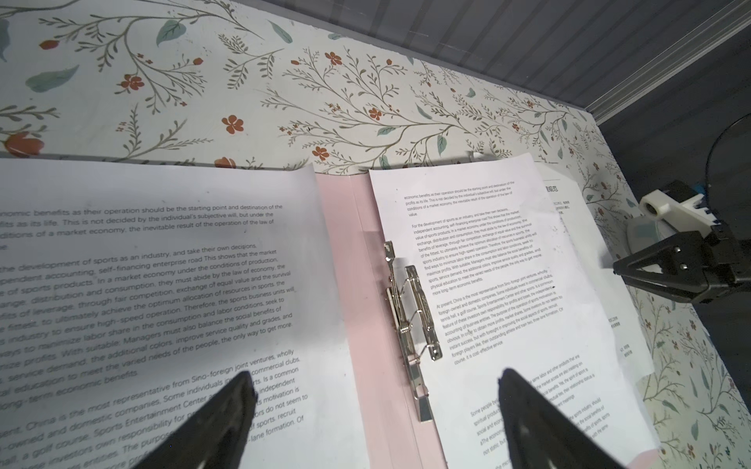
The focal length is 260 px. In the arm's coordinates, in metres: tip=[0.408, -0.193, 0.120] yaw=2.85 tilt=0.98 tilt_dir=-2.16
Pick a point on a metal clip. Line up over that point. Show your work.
Metal clip: at (403, 323)
Where the gripper would land: (313, 381)
Error right in the picture ~ 0.067 m
Error up in the picture ~ 0.038 m
Picture right, in the arm's axes = (cos(yaw), sin(yaw)) = (cos(2.85), sin(2.85)) = (-0.958, 0.287)
Picture up, in the arm's axes = (-sin(yaw), cos(yaw)) = (-0.287, -0.958)
Move = error right * picture right + error up * picture up = 0.067 * (-0.958, 0.287) + 0.038 * (-0.287, -0.958) = (-0.075, -0.017) m
Target = tip + move = (0.408, -0.193) + (-0.075, -0.017) = (0.333, -0.210) m
Distance to move = sqrt((-0.075)**2 + (-0.017)**2) = 0.077 m
Lined up before the move (within 0.02 m)? 0.077 >= 0.02, so no
